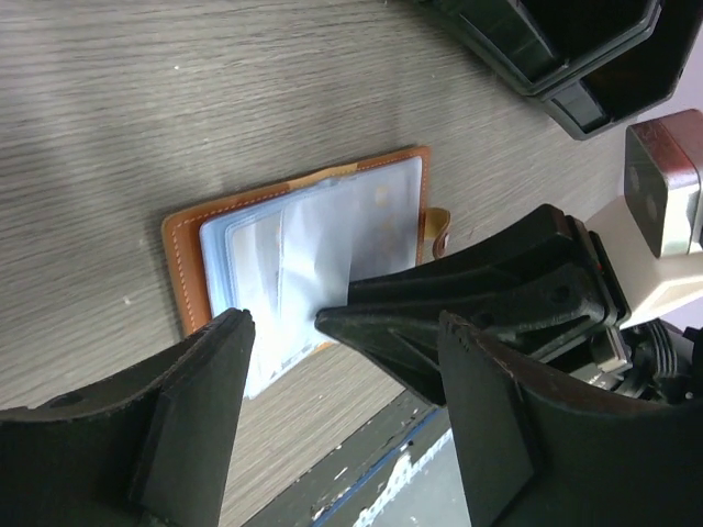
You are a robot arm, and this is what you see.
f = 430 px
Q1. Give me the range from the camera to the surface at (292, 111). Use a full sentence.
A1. Looking through the camera, the surface at (292, 111) is about 0.182 metres away.

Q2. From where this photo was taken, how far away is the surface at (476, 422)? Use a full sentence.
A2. From the viewpoint of this photo, the surface at (476, 422) is 0.105 metres away.

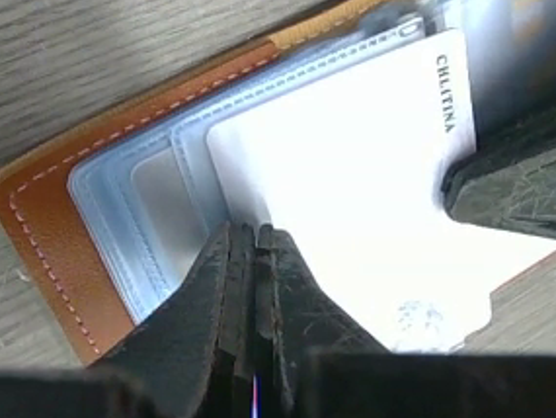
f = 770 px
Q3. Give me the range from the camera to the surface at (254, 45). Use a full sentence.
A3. Looking through the camera, the surface at (254, 45) is about 0.140 metres away.

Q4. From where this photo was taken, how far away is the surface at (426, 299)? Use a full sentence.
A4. From the viewpoint of this photo, the surface at (426, 299) is 0.188 metres away.

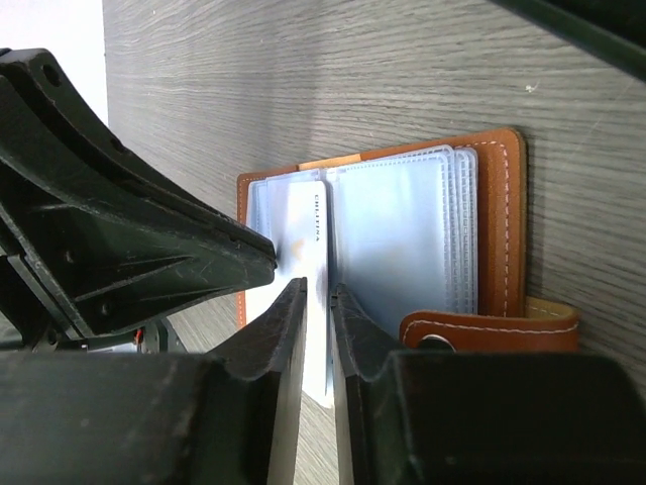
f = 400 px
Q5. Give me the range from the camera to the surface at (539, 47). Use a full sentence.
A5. Looking through the camera, the surface at (539, 47) is about 0.092 metres away.

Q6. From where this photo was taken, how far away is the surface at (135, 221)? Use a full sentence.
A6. From the viewpoint of this photo, the surface at (135, 221) is 0.140 metres away.

